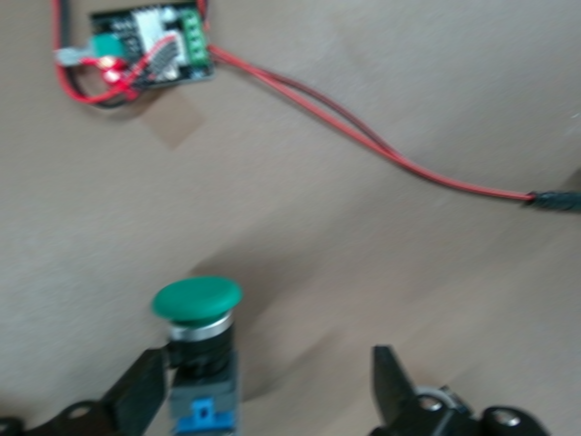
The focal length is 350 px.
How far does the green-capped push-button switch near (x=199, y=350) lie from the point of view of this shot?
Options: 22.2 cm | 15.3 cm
15.3 cm
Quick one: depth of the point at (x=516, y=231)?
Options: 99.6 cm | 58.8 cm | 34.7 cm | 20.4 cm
20.4 cm
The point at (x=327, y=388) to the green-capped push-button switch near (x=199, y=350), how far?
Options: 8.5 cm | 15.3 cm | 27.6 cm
8.5 cm
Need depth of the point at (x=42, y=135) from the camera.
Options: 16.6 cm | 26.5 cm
16.6 cm
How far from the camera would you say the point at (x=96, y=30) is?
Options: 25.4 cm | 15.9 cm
15.9 cm
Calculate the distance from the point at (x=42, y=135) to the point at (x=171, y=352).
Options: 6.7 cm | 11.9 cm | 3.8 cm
11.9 cm
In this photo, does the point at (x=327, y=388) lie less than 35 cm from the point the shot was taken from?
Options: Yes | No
Yes
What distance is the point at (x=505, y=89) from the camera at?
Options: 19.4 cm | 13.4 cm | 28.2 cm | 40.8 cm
19.4 cm
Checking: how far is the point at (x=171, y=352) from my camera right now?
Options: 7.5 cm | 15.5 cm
15.5 cm
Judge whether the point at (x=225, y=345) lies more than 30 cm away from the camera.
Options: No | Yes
No
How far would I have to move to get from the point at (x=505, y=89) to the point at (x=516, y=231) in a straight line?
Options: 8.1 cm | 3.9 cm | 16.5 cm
8.1 cm
